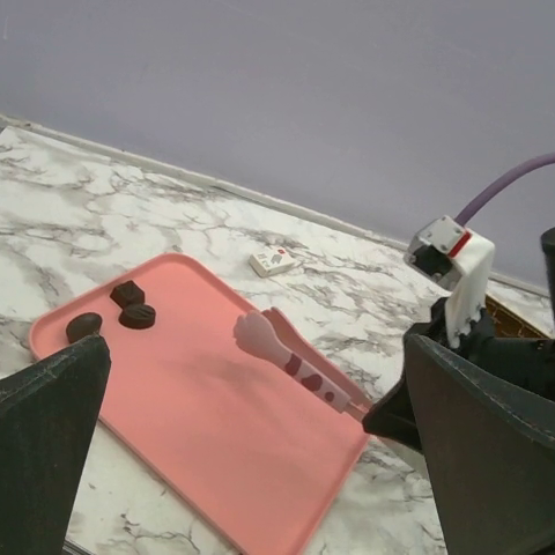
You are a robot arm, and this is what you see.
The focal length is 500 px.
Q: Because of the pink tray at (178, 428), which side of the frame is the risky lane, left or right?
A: Left
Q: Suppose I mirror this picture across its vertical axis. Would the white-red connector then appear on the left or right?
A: Left
